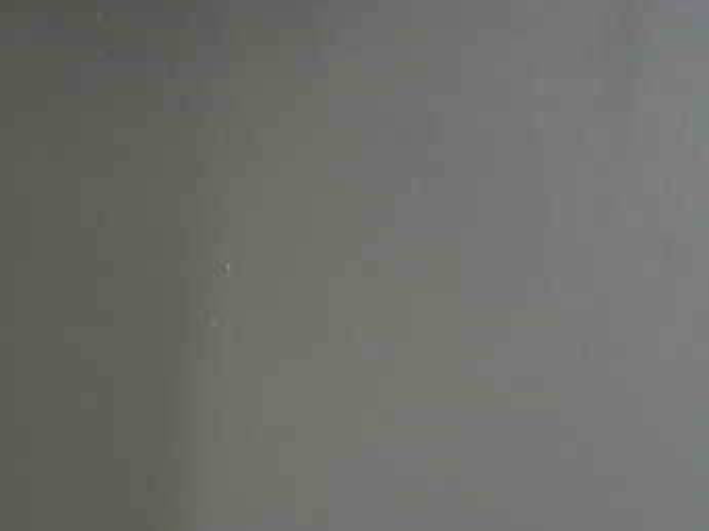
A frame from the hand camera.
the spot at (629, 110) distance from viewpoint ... 30.1cm
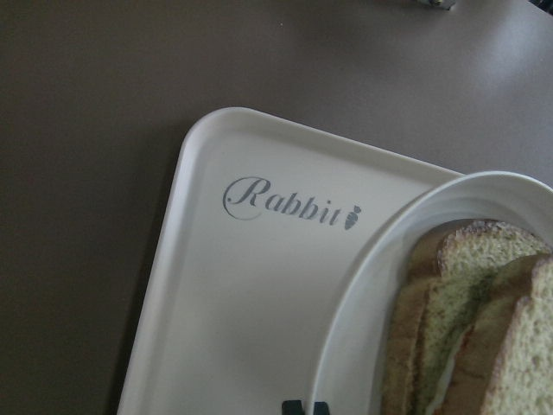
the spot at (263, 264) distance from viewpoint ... 25.1cm
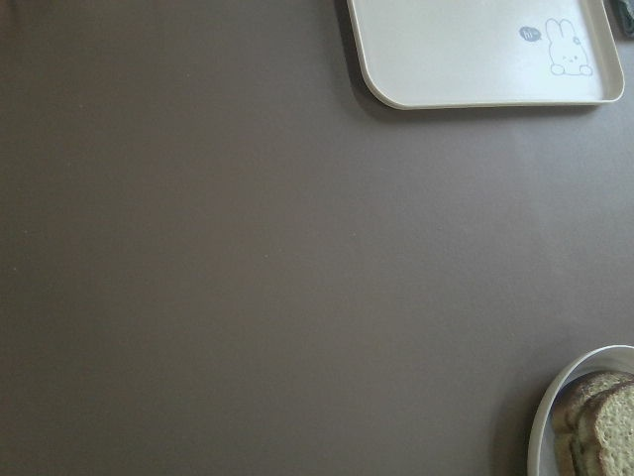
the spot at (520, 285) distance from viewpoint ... 39.6cm
